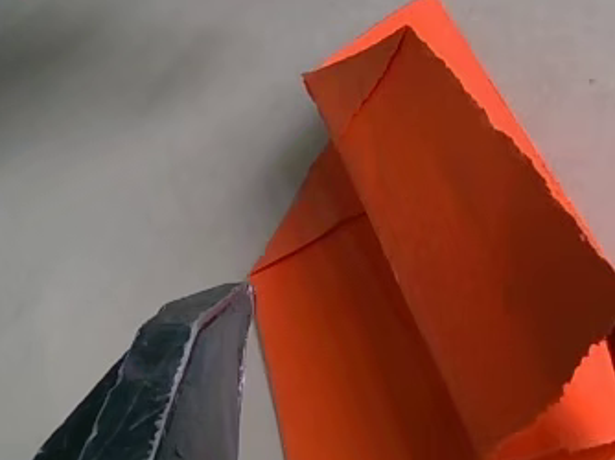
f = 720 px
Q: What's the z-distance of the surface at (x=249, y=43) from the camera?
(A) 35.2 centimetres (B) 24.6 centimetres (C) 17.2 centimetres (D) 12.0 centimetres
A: (B)
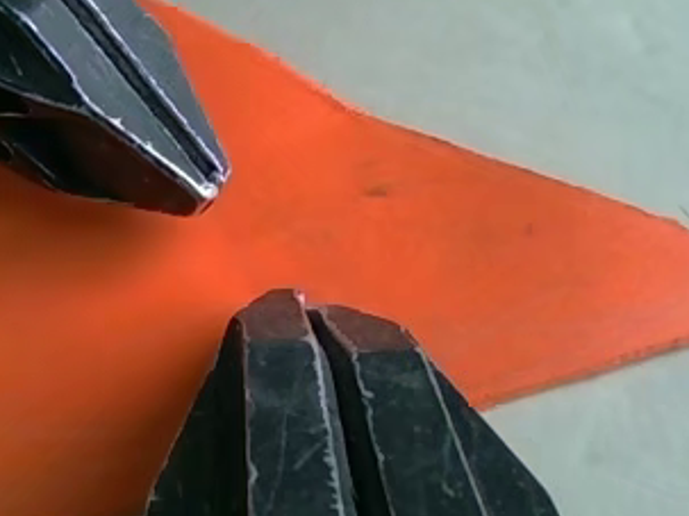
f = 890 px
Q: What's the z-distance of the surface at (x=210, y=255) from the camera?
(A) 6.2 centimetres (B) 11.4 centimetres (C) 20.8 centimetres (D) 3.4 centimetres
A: (B)
